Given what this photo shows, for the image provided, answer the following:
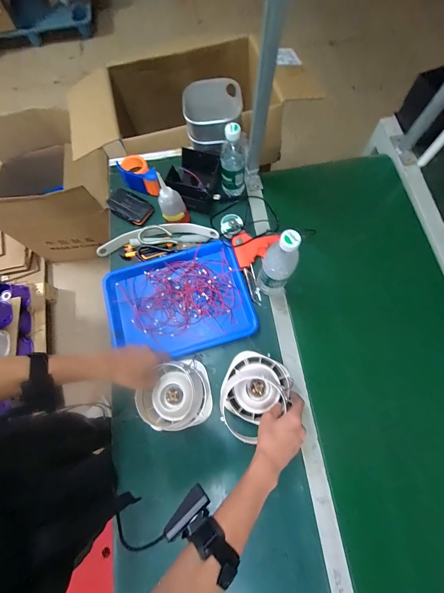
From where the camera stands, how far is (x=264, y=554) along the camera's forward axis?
0.478 m

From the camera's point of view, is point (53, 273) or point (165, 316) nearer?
point (165, 316)

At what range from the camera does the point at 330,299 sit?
0.854 m

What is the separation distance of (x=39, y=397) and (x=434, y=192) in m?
1.032

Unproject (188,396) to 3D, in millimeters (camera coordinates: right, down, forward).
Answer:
(-67, 201, 509)

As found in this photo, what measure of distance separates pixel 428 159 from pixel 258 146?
0.468 meters

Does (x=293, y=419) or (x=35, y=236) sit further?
(x=35, y=236)

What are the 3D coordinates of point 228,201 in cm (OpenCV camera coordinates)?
(1.7, -26.3, 69.8)

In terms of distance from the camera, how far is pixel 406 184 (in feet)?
2.250

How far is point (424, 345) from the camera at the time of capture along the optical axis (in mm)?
713

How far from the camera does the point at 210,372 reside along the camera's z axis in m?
0.582

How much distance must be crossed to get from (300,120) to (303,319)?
1.205 meters

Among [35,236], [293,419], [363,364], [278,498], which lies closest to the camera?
[293,419]

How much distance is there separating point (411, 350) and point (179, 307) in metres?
0.678

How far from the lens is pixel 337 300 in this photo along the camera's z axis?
0.846 metres

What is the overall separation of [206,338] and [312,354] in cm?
51.2

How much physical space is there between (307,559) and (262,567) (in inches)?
3.30

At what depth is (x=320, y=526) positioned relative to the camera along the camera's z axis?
1.591 feet

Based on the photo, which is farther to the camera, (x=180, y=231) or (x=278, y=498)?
(x=180, y=231)

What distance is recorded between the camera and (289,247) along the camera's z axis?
0.417 meters

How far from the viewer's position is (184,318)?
0.611m

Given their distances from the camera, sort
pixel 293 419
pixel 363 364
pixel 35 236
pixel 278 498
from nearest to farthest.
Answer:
pixel 293 419, pixel 278 498, pixel 363 364, pixel 35 236

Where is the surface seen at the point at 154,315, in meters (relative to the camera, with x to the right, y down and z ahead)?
(-0.165, 0.047, 0.615)
